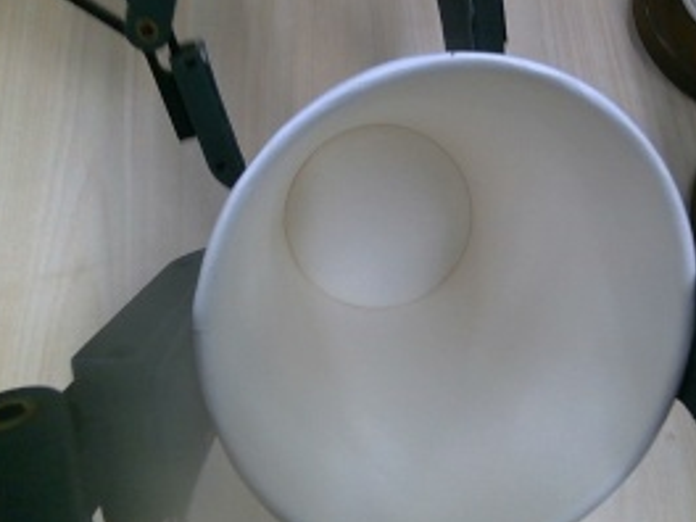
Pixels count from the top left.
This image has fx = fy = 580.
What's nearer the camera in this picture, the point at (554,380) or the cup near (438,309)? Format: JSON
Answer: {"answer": "point at (554,380)"}
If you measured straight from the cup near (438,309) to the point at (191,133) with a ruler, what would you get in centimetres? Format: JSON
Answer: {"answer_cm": 8.0}
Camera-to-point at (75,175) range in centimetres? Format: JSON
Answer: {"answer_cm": 23.8}
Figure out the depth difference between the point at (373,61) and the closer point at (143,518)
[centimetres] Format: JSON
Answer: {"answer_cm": 16.9}
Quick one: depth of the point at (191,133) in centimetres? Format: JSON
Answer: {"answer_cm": 15.3}
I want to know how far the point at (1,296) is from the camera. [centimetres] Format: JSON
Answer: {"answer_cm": 22.7}
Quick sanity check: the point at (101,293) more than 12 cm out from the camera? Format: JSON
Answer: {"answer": true}
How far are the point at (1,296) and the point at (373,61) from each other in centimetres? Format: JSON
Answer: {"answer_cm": 17.2}
